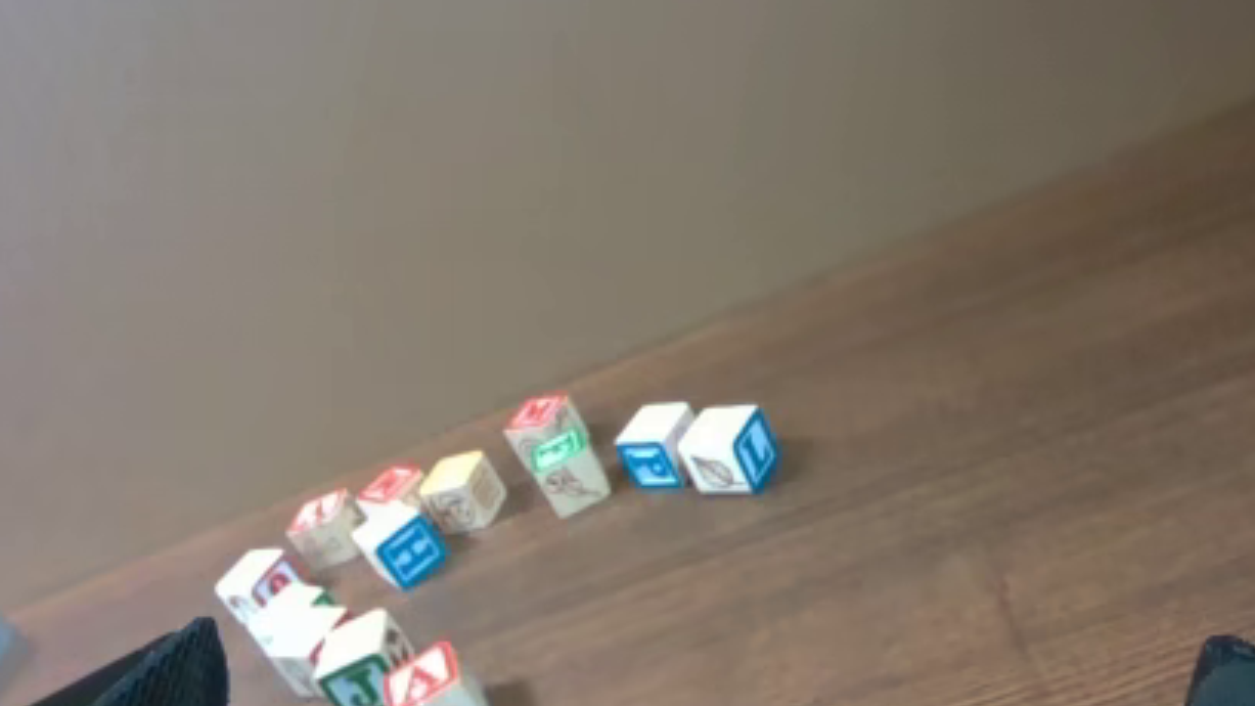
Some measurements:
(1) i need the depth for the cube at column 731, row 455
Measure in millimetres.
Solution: 441 millimetres
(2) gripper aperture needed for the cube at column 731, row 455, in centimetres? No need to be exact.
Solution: 4 centimetres
